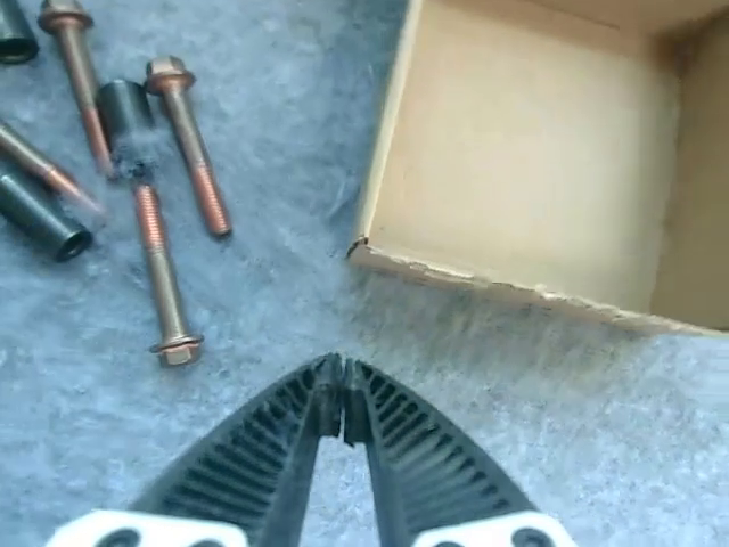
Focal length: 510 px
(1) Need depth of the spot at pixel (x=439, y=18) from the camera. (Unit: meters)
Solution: Around 0.243 meters
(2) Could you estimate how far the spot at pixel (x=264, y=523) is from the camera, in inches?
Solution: Around 3.1 inches
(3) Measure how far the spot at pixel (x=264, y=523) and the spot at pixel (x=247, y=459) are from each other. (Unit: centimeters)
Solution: Around 1.5 centimeters
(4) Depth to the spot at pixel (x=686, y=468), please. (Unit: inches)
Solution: Around 9.3 inches
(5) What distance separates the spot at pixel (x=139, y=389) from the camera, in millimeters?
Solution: Around 204 millimeters
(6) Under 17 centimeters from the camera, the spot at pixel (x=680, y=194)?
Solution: No
